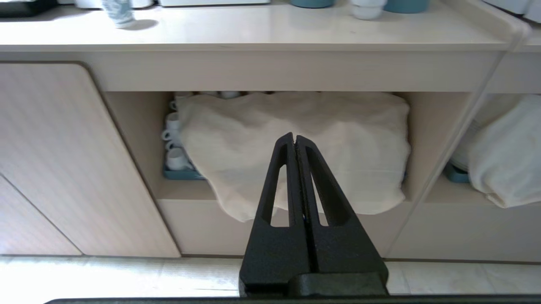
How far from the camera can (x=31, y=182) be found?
2.663 feet

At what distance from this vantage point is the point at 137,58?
54.4cm

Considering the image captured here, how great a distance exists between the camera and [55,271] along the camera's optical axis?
44.00 inches

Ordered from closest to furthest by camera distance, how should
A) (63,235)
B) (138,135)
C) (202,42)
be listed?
1. (202,42)
2. (138,135)
3. (63,235)

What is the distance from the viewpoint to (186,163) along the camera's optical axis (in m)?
0.905

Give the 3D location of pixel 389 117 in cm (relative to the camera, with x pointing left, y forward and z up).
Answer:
(-35.8, 83.1, 11.4)

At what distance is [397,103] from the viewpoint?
84.7 centimetres

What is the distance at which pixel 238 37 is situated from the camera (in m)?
0.539

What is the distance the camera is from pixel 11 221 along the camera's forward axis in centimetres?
96.7

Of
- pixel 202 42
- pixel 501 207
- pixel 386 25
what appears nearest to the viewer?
pixel 202 42

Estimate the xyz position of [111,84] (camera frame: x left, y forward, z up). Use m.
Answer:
(0.346, 0.591, 0.152)

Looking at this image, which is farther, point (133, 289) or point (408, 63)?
point (133, 289)

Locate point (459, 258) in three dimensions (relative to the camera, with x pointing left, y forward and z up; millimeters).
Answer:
(-745, 1079, -414)

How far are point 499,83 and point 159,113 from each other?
0.895m

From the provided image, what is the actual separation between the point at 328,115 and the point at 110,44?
57.0 cm

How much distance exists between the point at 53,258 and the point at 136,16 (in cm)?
110.3

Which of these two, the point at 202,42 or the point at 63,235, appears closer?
the point at 202,42

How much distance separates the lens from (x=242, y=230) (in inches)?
38.74

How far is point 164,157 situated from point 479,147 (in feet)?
3.225

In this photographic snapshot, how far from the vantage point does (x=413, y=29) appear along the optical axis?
1.849ft

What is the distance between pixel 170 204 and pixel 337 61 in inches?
26.30

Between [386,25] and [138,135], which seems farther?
[138,135]

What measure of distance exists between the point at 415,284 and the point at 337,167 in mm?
639
